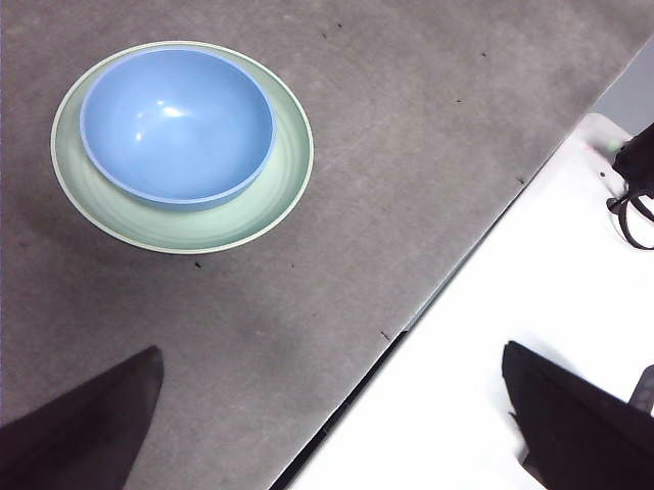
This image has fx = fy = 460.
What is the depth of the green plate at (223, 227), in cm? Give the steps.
True size ≈ 19.8 cm
Edge pixels: (51, 147), (312, 147)
Apparent size = 312 - 51 = 261 px
Depth = focal length · true size / apparent size = 460 · 19.8 / 261 = 34.9 cm
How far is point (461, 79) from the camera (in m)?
0.50
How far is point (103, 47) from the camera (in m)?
0.42
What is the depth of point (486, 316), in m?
0.40
